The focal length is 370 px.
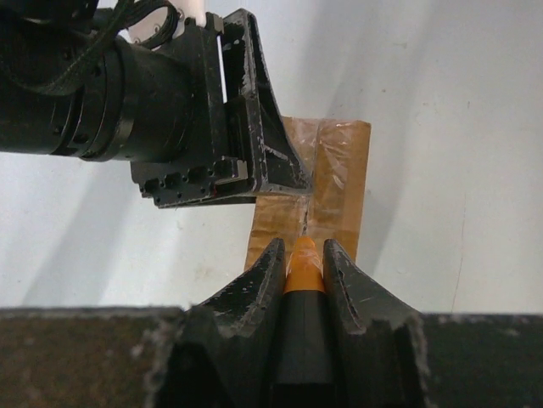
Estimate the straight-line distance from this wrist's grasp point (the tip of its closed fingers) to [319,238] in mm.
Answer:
106

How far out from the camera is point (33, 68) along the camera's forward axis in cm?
13.6

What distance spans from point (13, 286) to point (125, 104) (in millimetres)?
442

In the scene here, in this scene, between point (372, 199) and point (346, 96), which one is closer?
point (372, 199)

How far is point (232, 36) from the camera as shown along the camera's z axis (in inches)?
8.05

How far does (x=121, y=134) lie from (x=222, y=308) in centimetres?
11.4

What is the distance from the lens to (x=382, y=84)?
458mm

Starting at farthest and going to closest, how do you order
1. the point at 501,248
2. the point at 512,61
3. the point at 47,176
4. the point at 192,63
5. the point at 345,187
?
the point at 47,176 > the point at 512,61 > the point at 501,248 > the point at 345,187 > the point at 192,63

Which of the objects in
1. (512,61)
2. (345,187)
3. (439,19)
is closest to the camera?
(345,187)

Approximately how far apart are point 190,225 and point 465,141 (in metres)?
0.350

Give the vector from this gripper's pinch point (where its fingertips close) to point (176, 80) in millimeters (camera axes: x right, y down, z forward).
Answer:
(-60, -79, 35)

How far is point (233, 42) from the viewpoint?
20.4cm

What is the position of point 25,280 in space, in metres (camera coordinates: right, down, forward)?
(-0.308, 0.097, 0.487)

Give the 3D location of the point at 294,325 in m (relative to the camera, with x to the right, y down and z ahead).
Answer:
(0.006, 0.030, 0.090)

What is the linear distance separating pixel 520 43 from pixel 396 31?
0.158 m

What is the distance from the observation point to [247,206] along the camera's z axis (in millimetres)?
453

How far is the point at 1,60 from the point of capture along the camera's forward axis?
0.130 m

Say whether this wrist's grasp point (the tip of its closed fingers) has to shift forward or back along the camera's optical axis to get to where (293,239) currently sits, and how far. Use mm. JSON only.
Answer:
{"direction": "forward", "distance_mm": 108}

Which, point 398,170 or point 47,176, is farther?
point 47,176

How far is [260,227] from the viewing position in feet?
0.873

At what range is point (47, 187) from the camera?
0.516m

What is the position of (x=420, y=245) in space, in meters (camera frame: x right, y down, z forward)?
(0.169, 0.047, 0.400)

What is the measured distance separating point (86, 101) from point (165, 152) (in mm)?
48

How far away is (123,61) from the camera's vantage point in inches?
6.42

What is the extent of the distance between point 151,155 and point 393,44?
0.402m

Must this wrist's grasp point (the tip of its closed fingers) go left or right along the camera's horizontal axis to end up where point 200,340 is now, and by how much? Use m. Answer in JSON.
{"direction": "left", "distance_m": 0.022}

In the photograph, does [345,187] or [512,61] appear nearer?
[345,187]
